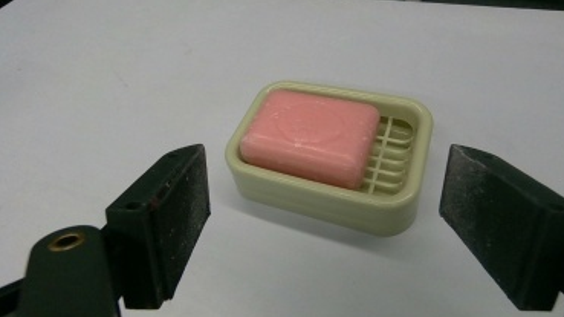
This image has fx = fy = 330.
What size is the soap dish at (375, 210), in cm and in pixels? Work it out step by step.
True size ~ 12.0 cm
Edge pixels: (233, 136), (422, 172)
Size in pixels = sqrt((422 - 233)**2 + (172 - 136)**2) = 192 px
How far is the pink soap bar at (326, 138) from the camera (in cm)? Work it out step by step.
True size ~ 7.4 cm
Edge pixels: (254, 120), (369, 149)
Size in pixels = sqrt((369 - 254)**2 + (149 - 120)**2) = 119 px
Distance from the camera = focal length * true size / size in pixels = 330 * 7.4 / 119 = 20.5 cm
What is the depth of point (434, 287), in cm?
17.8
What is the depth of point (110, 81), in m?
0.337
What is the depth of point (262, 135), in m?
0.203
